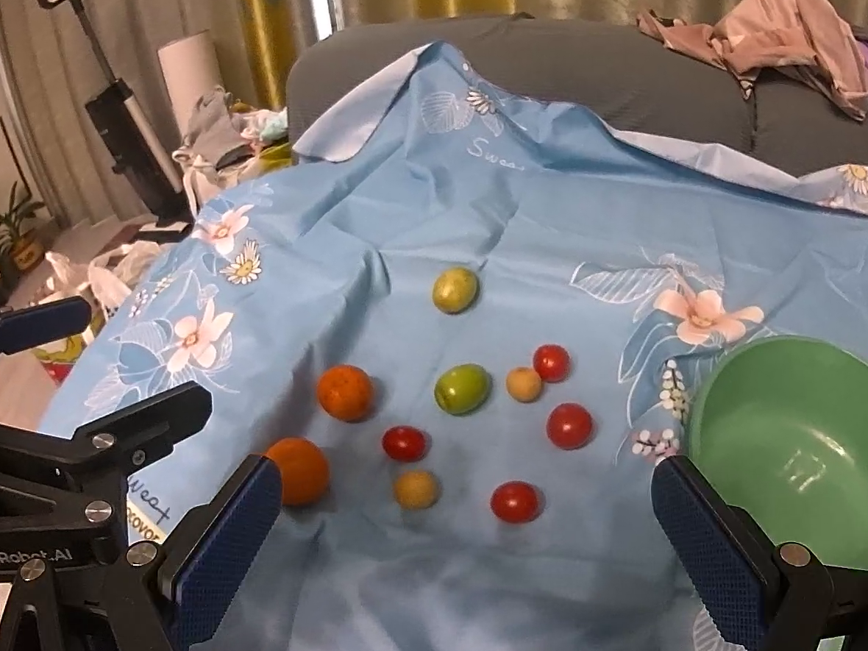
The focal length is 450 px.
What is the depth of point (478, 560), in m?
0.242
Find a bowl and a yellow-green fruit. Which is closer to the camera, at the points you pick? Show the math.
Bowl: pixel (799, 432), depth ≈ 26.8 cm
Yellow-green fruit: pixel (455, 290), depth ≈ 39.0 cm
Compare the depths: 26.8 < 39.0
Closer to the camera: bowl
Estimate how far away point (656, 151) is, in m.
0.542
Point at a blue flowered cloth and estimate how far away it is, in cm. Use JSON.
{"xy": [447, 641], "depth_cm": 20.5}
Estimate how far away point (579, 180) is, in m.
0.580
